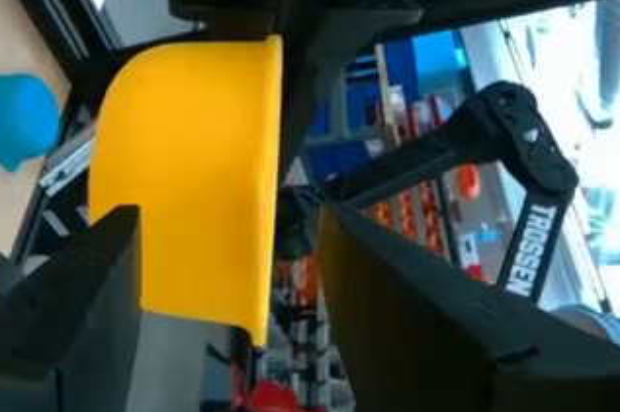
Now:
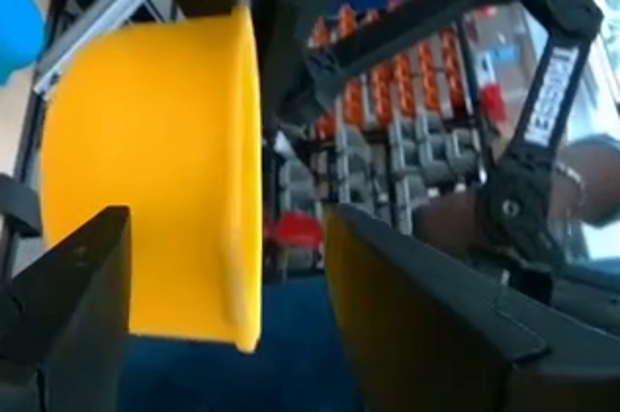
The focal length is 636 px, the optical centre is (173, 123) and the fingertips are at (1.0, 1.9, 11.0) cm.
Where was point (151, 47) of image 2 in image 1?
[196, 60]
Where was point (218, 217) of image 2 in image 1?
[243, 211]
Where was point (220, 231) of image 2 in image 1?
[245, 223]
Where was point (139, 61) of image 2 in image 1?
[186, 71]
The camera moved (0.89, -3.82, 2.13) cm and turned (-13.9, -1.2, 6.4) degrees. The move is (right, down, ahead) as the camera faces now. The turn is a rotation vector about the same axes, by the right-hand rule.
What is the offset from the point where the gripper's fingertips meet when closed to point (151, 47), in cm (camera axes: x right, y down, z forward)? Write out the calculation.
Same point in image 1: (196, 60)
Lens distortion: small
Corrected for the turn = (196, 60) rotated by (13.9, 1.2, -6.4) degrees = (195, -106)
Disparity in y = -106 − 47 = -153 px
Pixels from centre = -106 − 123 = -229 px
Depth = (focal length × move down − pixels from centre × move ahead) / disparity = (636 × (-3.82) − (-229) × 2.13) / (-153) = (-2429.52 − (-487.77)) / (-153) = -1941.75 / (-153) = 12.7 cm
Right of the camera = (x − centre x) × depth / focal length = (151 − 173) × 12.7 / 636 = -0.4 cm
Down from the camera = (y − centre y) × depth / focal length = (47 − 123) × 12.7 / 636 = -1.5 cm
Offset = (right, down, depth) − fingertips = (-0.4, -1.5, 12.7) − (1.0, 1.9, 11.0) = (-1.4, -3.4, 1.7) cm
Between the fingers? no
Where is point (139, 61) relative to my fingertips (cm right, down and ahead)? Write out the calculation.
Same point in image 1: (186, 71)
Lens distortion: small
Corrected for the turn = (186, 71) rotated by (13.9, 1.2, -6.4) degrees = (185, -92)
Disparity in y = -92 − 61 = -153 px
Pixels from centre = -92 − 123 = -215 px
Depth = (focal length × move down − pixels from centre × move ahead) / disparity = (636 × (-3.82) − (-215) × 2.13) / (-153) = (-2429.52 − (-457.95)) / (-153) = -1971.57 / (-153) = 12.9 cm
Right of the camera = (x − centre x) × depth / focal length = (139 − 173) × 12.9 / 636 = -0.7 cm
Down from the camera = (y − centre y) × depth / focal length = (61 − 123) × 12.9 / 636 = -1.3 cm
Offset = (right, down, depth) − fingertips = (-0.7, -1.3, 12.9) − (1.0, 1.9, 11.0) = (-1.7, -3.2, 1.9) cm
Between the fingers? no
